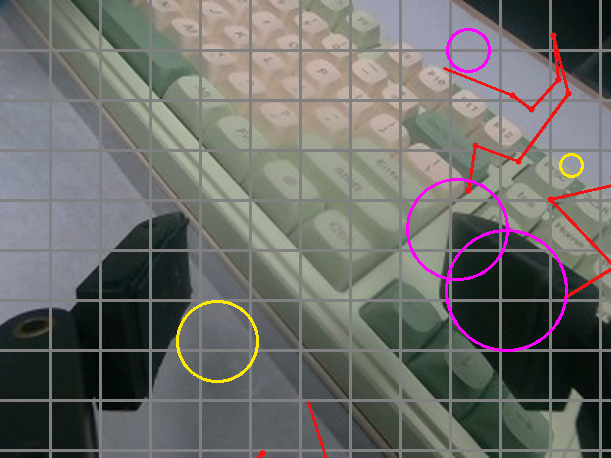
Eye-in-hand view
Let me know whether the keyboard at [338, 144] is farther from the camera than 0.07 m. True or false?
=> True.
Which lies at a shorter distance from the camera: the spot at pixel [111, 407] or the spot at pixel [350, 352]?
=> The spot at pixel [111, 407].
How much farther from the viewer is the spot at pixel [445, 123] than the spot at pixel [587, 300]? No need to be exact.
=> About 0.11 m.
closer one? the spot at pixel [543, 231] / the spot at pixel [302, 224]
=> The spot at pixel [302, 224].
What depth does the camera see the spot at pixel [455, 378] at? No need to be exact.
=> About 0.11 m.
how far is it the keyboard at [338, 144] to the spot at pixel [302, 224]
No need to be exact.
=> About 0.04 m.
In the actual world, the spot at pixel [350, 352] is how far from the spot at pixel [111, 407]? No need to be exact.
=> About 0.06 m.
